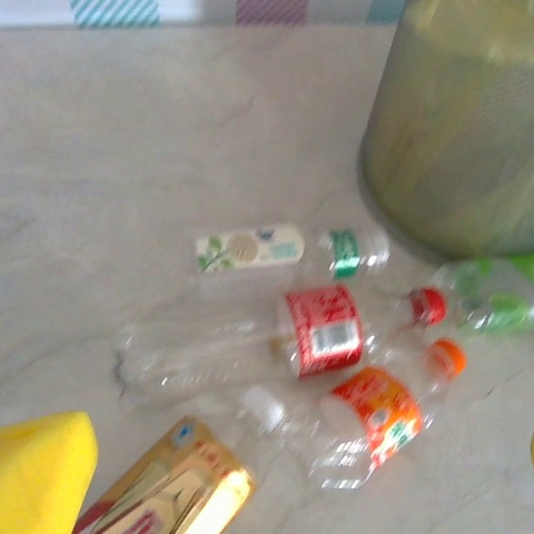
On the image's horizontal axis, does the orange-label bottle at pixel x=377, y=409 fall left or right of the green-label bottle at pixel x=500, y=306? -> left
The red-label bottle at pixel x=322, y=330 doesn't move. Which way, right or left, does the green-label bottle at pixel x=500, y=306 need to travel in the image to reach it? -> left
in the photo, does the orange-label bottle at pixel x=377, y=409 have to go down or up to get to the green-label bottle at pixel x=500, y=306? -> up
